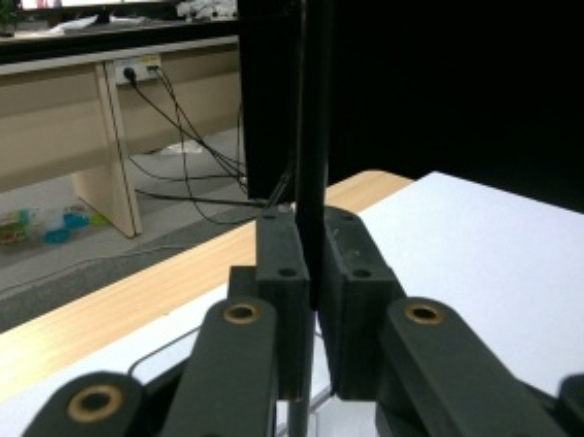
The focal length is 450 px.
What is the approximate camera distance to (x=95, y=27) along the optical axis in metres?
1.117

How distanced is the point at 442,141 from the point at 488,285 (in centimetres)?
72.9

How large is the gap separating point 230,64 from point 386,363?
177.3 cm

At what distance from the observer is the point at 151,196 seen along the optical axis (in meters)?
2.061

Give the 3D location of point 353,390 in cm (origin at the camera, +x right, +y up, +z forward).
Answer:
(1.1, -3.2, 8.4)

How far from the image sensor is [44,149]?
1379 millimetres

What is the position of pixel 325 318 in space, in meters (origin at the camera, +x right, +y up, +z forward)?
(0.007, -0.020, 0.092)

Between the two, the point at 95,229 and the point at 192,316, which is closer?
the point at 192,316

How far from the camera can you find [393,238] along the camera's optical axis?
441 millimetres

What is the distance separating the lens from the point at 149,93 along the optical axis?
5.034ft

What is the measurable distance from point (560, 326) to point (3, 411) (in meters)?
0.379

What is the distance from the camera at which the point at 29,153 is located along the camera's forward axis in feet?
4.446

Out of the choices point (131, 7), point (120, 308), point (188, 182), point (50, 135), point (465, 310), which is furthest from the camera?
point (188, 182)

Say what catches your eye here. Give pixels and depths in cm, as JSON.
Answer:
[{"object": "pen", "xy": [312, 141], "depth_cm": 9.0}]

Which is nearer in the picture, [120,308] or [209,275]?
[120,308]

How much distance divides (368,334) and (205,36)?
117.2 centimetres

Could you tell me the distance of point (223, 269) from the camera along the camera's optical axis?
17.13 inches

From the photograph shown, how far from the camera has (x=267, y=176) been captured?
5.040 feet
